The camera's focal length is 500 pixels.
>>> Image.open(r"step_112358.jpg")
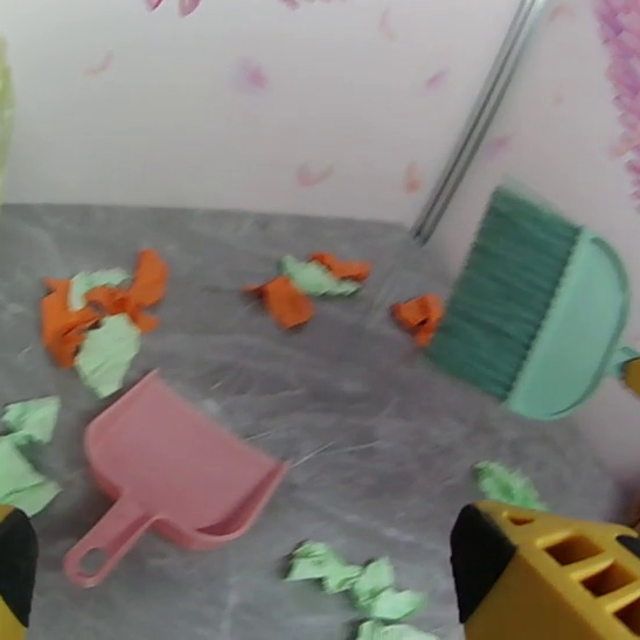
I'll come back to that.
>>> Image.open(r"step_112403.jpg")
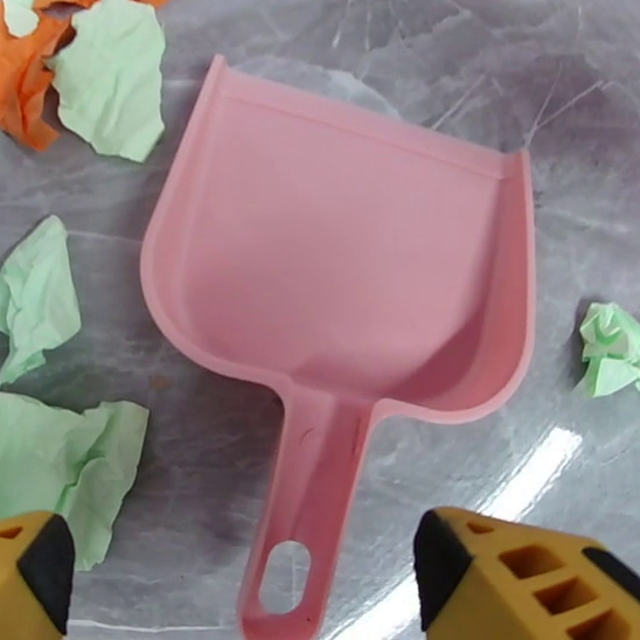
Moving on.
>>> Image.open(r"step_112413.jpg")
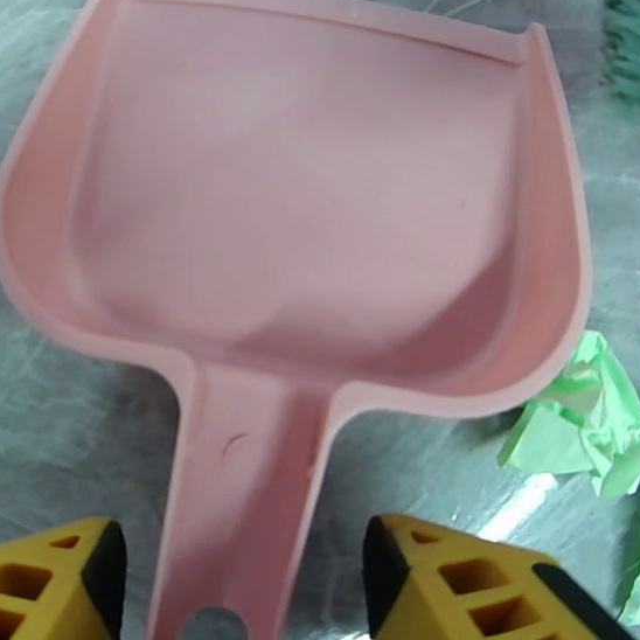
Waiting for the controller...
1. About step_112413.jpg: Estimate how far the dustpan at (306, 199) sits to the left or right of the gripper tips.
right 0.5 inches
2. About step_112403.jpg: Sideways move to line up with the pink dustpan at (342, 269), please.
right 1.3 inches
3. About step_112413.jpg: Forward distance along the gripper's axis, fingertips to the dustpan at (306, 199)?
2.5 inches
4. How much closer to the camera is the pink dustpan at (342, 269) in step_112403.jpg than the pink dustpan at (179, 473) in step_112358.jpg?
7.2 inches
